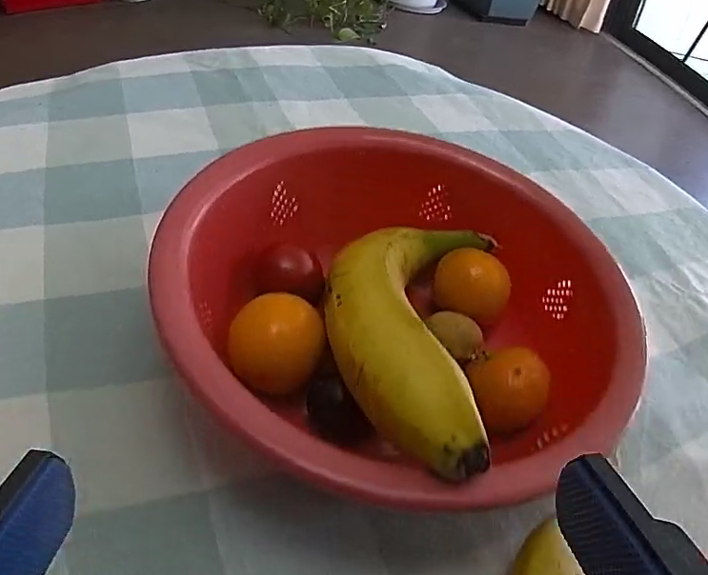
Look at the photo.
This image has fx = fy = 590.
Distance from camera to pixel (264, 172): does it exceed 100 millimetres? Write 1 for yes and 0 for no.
1

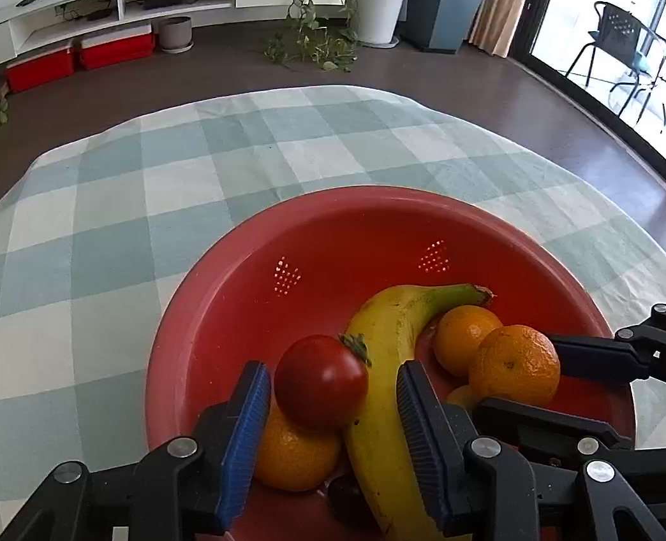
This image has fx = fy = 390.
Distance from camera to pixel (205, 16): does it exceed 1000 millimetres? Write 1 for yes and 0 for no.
1

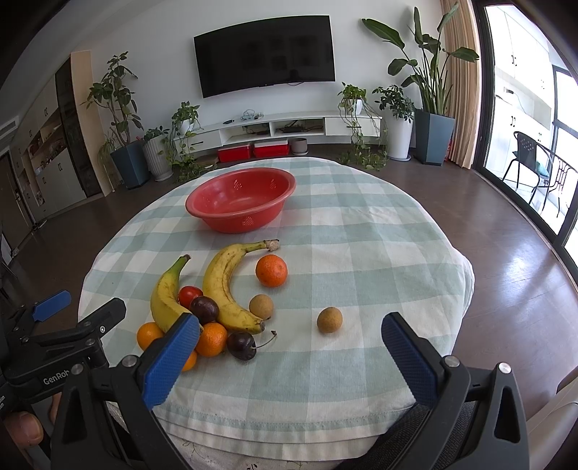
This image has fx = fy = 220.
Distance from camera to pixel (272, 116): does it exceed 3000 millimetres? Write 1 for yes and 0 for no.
0

